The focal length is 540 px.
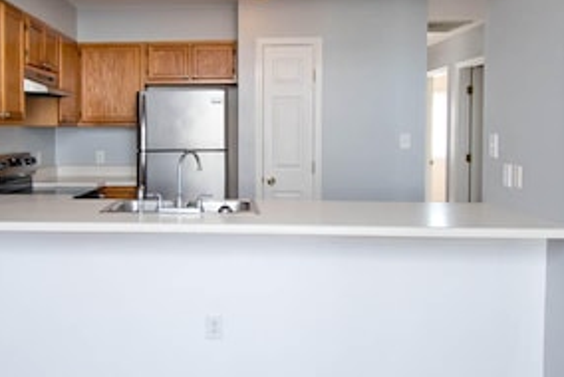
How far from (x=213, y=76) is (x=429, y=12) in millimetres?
2149

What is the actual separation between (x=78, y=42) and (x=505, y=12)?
3387 mm

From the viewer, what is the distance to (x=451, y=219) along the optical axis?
2619mm

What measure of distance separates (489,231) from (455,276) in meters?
0.41

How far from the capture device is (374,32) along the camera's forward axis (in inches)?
184

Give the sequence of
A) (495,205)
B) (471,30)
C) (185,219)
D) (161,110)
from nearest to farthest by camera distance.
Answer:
(185,219) < (495,205) < (161,110) < (471,30)

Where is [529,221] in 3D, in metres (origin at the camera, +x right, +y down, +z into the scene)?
(1.06, 0.13, 2.66)

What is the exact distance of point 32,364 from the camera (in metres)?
2.61

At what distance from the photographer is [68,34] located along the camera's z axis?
14.1ft

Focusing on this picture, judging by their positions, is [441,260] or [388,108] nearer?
[441,260]

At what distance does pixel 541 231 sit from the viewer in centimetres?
248

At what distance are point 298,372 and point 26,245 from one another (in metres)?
1.47

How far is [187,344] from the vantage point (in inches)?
106

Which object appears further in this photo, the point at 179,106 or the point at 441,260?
the point at 179,106

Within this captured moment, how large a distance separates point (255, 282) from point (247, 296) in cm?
8

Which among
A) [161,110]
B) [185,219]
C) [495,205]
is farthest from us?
[161,110]

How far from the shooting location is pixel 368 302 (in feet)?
9.05

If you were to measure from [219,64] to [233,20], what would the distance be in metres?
0.45

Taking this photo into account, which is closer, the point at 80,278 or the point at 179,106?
the point at 80,278

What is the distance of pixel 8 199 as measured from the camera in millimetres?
2899

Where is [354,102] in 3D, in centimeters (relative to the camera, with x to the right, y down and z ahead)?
(57, -75, 473)

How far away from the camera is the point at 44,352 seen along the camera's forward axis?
261 centimetres

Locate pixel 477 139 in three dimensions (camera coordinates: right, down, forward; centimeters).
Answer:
(204, -56, 632)
